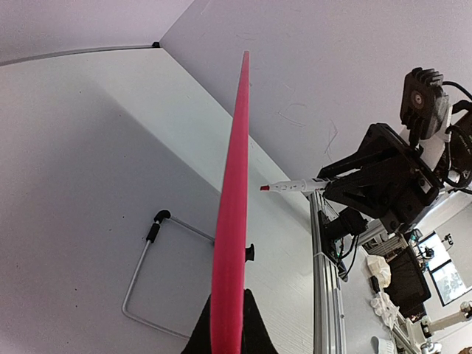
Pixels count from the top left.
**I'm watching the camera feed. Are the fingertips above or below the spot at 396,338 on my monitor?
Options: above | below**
above

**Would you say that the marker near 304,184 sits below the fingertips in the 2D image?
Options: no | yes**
no

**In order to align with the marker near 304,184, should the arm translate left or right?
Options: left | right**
right

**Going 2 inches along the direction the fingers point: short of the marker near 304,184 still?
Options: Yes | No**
Yes

